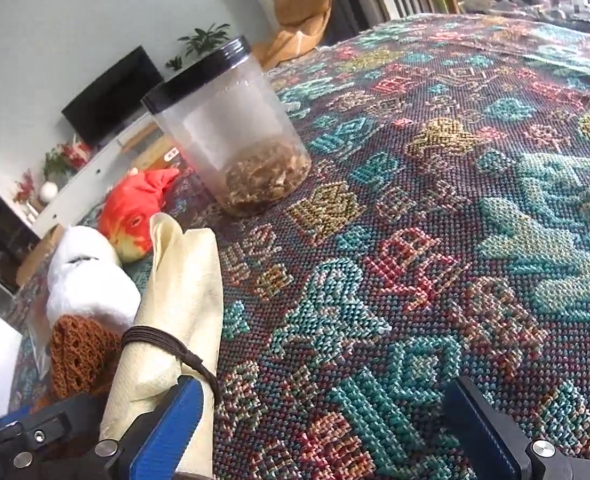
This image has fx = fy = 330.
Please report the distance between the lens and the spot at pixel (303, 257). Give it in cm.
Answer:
19cm.
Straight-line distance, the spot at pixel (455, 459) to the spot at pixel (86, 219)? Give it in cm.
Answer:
63cm.
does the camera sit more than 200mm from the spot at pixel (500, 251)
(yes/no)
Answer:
No.
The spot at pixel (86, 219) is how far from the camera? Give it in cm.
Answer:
52cm.
